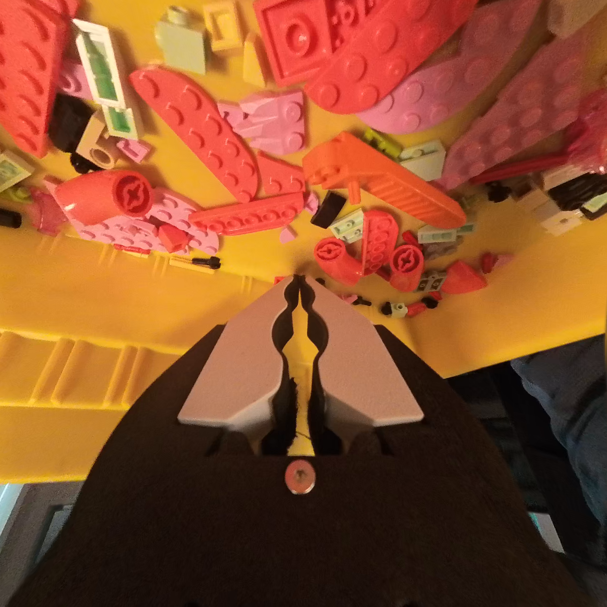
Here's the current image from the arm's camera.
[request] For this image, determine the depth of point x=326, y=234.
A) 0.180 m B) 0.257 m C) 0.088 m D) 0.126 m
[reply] D) 0.126 m
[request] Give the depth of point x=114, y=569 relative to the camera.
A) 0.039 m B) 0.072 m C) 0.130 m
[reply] A) 0.039 m
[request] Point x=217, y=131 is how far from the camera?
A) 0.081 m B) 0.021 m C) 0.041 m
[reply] A) 0.081 m
